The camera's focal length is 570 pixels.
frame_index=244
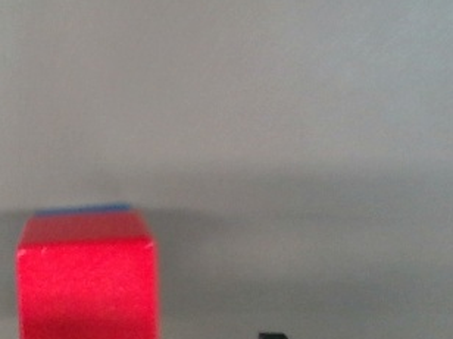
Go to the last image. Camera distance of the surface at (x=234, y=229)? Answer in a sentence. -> The z-distance from the camera to the surface at (x=234, y=229) is 311 millimeters.
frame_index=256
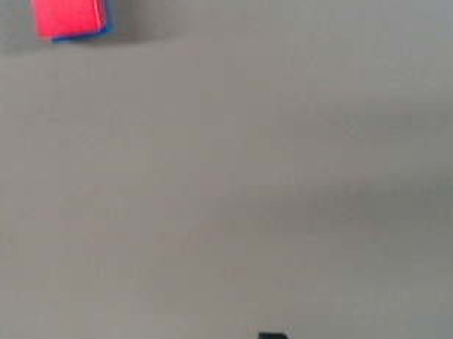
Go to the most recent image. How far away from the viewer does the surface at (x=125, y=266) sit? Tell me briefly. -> The depth at the surface at (x=125, y=266) is 579 millimeters.
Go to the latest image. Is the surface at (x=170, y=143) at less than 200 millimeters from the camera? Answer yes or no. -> no
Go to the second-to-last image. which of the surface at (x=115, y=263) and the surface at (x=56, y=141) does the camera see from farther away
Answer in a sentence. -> Comparing how far the surface at (x=115, y=263) and the surface at (x=56, y=141) are from the camera, the farther is the surface at (x=56, y=141).
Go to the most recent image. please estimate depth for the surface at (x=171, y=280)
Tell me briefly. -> The surface at (x=171, y=280) is at a depth of 589 millimeters.
